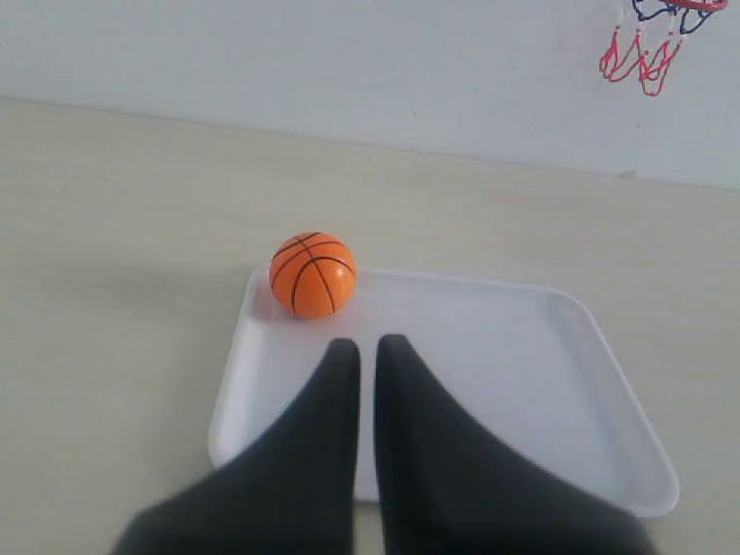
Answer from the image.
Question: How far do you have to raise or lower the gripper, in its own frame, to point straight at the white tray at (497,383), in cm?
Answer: down by 14.2

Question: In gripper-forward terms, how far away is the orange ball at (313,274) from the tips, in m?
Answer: 0.239

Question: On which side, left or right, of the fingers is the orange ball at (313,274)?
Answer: left

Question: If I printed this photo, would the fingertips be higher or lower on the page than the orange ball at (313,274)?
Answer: lower

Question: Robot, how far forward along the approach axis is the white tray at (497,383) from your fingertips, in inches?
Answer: 8.7

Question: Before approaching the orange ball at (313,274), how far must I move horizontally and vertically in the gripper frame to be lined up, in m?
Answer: left by 0.037 / down by 0.071

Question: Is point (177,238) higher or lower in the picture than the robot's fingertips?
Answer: higher

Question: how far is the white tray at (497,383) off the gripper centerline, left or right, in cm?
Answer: right by 8.4

